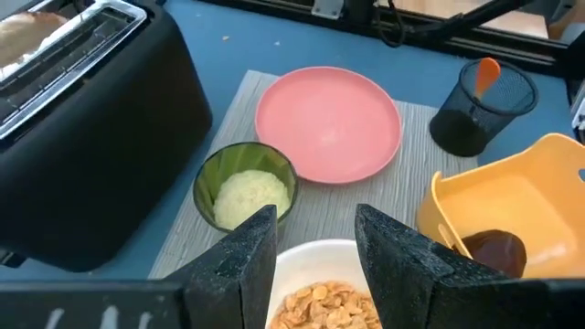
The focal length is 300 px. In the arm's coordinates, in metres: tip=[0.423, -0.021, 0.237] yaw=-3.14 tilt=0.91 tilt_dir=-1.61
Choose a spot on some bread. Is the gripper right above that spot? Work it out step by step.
Bread: at (27, 26)
Where the gripper would land: (295, 302)
Gap right in the image ~ -0.228 m
Gap up in the image ~ 0.183 m
Image right, in the arm's axes = (cos(yaw), sin(yaw)) = (cos(-3.14), sin(-3.14)) = (-1.000, -0.002)
Image up, in the arm's axes = (-sin(yaw), cos(yaw)) = (0.002, -1.000)
Move = gap right * image right + gap up * image up = -0.228 * (-1.000, -0.002) + 0.183 * (0.002, -1.000) = (0.228, -0.183) m
Target = tip + move = (0.423, -0.021) + (0.228, -0.183) = (0.651, -0.204) m
Distance to move = sqrt(0.228**2 + (-0.183)**2) = 0.292 m
Lined up (within 0.02 m)? 0.292 >= 0.02, so no
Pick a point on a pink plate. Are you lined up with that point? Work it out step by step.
Pink plate: at (327, 117)
Where the gripper would land: (295, 302)
Gap right in the image ~ 0.048 m
Gap up in the image ~ 0.251 m
Image right, in the arm's axes = (cos(yaw), sin(yaw)) = (cos(-3.14), sin(-3.14)) = (-1.000, -0.002)
Image up, in the arm's axes = (-sin(yaw), cos(yaw)) = (0.002, -1.000)
Move = gap right * image right + gap up * image up = 0.048 * (-1.000, -0.002) + 0.251 * (0.002, -1.000) = (-0.047, -0.251) m
Target = tip + move = (0.423, -0.021) + (-0.047, -0.251) = (0.376, -0.272) m
Distance to move = sqrt((-0.047)**2 + (-0.251)**2) = 0.255 m
Lined up (within 0.02 m)? 0.255 >= 0.02, so no
